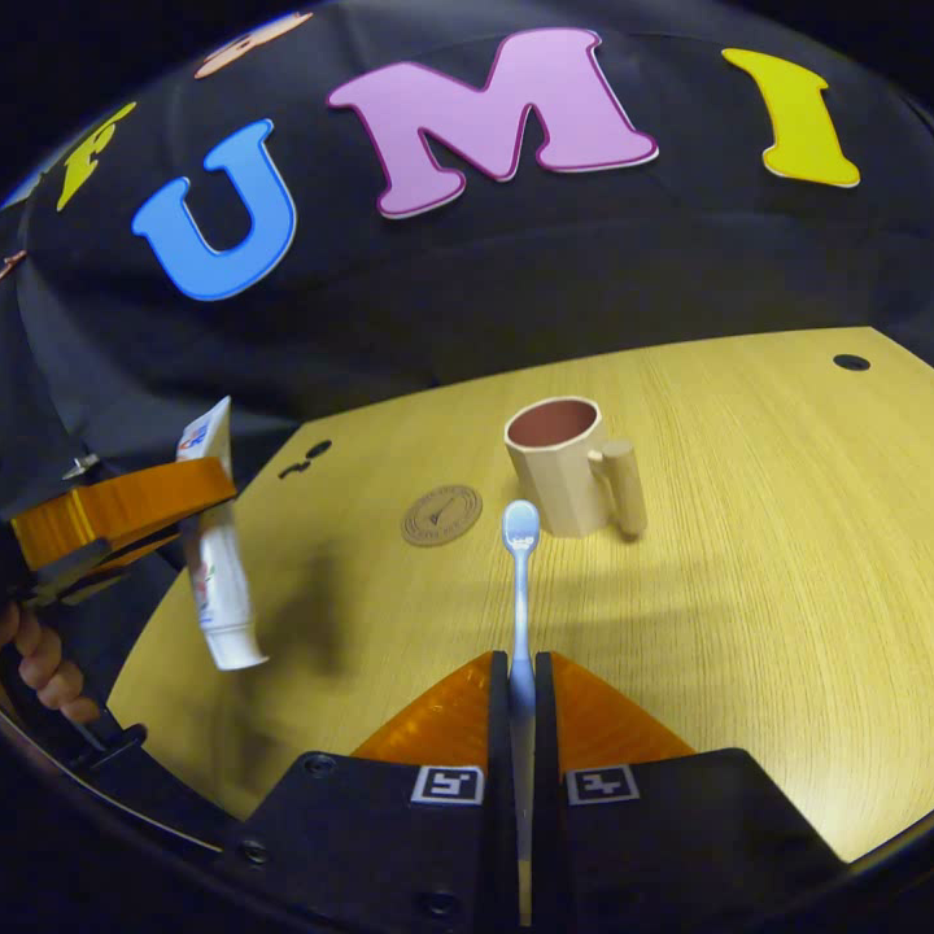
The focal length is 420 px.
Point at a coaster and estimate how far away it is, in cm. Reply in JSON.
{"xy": [441, 515], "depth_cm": 41.7}
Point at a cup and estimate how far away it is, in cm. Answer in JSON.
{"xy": [566, 468], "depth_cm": 29.2}
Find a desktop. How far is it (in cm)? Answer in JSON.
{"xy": [851, 583], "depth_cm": 20.8}
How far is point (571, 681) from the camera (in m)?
0.12
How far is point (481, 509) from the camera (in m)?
0.41
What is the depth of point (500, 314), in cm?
55.4
